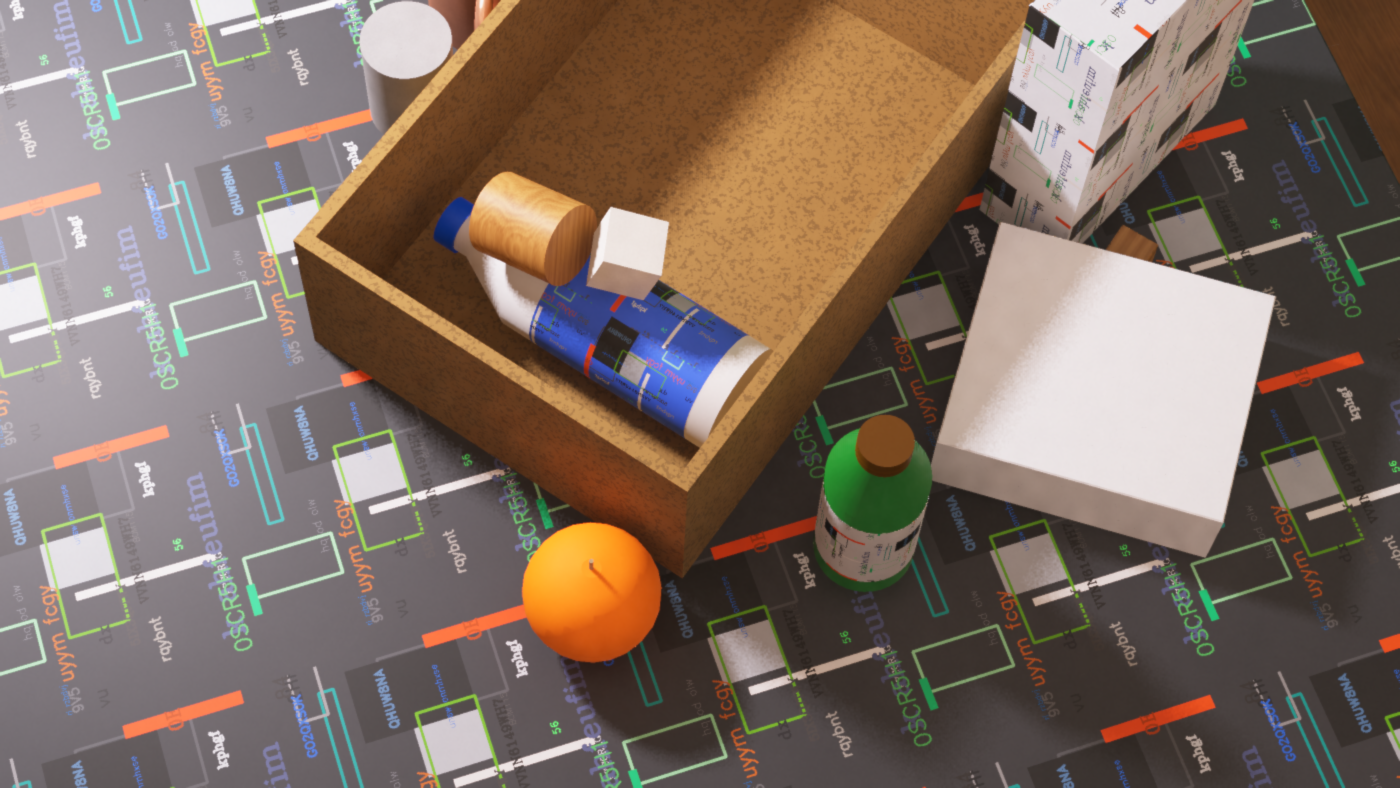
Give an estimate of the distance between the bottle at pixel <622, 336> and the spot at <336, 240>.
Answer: 0.17 m
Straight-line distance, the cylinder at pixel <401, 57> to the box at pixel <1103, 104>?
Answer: 0.41 m
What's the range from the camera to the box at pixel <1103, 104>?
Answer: 1.45 m
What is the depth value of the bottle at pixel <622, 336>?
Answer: 1.51 m
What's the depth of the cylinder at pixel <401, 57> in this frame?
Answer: 1.58 m
